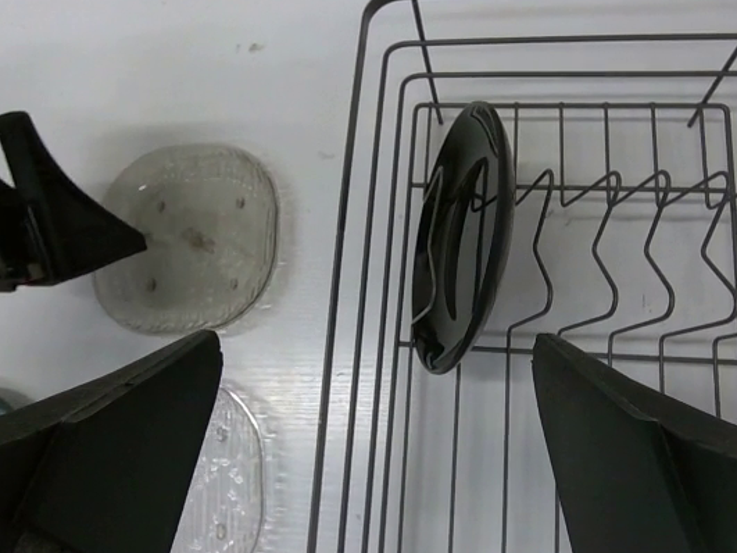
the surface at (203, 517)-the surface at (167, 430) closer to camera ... The surface at (167, 430)
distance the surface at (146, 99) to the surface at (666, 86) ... 40.6 cm
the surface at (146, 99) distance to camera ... 45.8 cm
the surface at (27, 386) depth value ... 41.5 cm
